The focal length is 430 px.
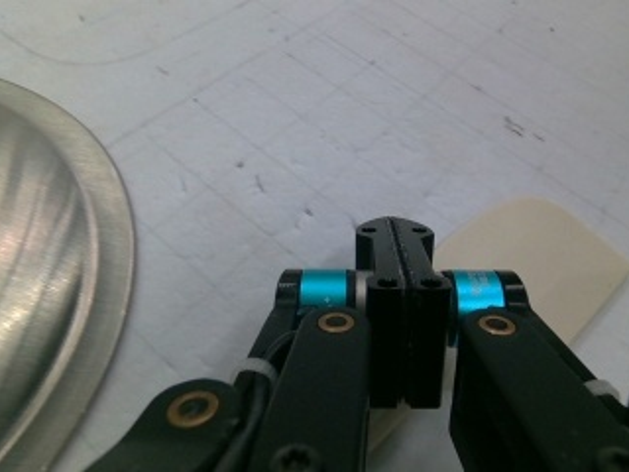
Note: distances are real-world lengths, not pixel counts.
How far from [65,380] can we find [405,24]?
16.7 cm

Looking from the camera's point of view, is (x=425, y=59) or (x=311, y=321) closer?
(x=311, y=321)

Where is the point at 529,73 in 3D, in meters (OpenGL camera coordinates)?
(0.086, 0.065, -0.163)

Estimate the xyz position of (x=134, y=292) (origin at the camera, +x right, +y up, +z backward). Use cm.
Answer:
(-4.3, -1.3, -10.6)

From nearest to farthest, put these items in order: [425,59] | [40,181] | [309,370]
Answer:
[309,370] → [40,181] → [425,59]

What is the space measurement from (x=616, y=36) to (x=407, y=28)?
0.101m

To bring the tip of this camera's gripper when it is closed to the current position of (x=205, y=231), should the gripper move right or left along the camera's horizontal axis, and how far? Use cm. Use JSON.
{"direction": "left", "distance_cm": 4.8}

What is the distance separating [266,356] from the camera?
6.9 centimetres

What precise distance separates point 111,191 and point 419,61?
0.382 feet

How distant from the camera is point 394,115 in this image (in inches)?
5.66

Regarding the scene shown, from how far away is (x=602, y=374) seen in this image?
0.328 feet

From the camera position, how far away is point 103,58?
14.6cm

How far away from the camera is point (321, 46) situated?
0.159m

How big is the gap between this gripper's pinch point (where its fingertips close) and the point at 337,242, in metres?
0.015

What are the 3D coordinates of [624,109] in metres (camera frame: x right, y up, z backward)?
(0.122, 0.050, -0.157)

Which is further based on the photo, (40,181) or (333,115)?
(333,115)

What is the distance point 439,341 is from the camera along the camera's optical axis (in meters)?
0.073

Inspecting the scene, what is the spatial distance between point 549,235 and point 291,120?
3.45 inches

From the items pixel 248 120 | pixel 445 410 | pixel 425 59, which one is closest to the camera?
pixel 445 410

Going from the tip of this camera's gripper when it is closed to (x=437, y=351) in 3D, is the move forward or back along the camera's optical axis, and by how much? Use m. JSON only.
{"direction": "back", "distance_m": 0.039}

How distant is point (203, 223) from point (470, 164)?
85mm

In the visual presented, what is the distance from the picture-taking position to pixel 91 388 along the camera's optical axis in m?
0.093

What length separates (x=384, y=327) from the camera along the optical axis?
0.074 m

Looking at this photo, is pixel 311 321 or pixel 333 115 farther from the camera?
pixel 333 115

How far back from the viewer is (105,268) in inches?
4.20

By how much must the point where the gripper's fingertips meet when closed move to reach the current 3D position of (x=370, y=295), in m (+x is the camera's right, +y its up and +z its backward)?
(-0.009, -0.003, 0.039)

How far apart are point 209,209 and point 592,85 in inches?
6.18
